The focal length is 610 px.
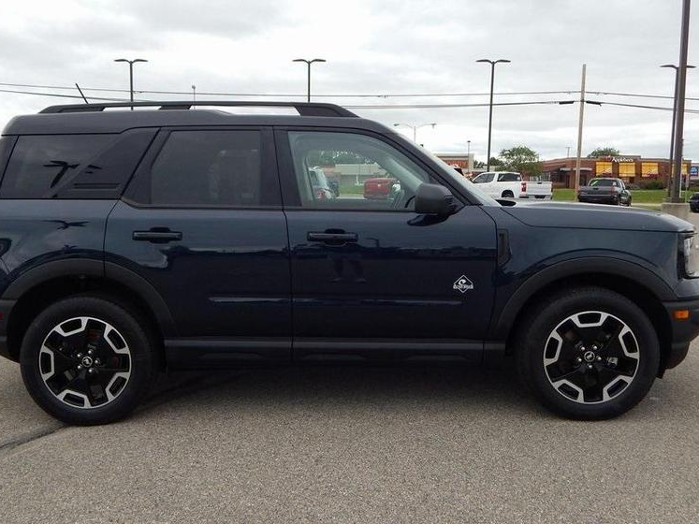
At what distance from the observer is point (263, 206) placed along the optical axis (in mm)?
3568

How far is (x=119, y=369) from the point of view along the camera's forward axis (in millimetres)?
3555

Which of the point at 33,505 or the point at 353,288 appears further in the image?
the point at 353,288

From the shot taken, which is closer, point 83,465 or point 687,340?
point 83,465

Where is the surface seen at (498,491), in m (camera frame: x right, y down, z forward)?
(0.68, 1.05, 2.88)

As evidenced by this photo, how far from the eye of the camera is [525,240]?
357 centimetres

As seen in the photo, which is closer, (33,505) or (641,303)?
(33,505)

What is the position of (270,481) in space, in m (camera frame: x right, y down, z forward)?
(-0.38, 1.04, 2.93)

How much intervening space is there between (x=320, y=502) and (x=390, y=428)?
35.8 inches

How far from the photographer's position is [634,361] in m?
3.64

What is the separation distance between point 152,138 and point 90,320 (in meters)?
1.13

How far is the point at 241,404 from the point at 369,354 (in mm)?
949

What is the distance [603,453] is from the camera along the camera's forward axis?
329cm

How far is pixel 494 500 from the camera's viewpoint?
111 inches

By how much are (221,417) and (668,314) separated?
8.81 feet

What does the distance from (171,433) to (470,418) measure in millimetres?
1743

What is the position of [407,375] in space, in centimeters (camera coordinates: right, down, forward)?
(42, 83, 452)

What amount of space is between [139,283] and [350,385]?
1.64 m

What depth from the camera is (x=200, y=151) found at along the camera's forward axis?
3630 millimetres

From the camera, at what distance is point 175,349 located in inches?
140

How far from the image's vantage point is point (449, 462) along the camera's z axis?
3.15m
